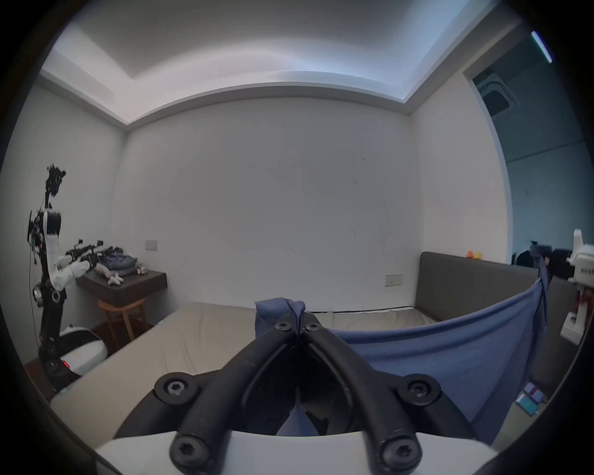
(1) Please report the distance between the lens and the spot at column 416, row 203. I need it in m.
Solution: 1.28 m.
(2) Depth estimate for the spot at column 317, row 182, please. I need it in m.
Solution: 1.27 m.
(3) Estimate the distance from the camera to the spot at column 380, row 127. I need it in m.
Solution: 1.26 m.
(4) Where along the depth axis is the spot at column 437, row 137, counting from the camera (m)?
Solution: 0.97 m.
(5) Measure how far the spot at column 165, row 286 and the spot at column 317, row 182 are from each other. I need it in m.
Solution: 1.60 m.
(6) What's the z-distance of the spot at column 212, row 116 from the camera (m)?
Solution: 1.24 m.
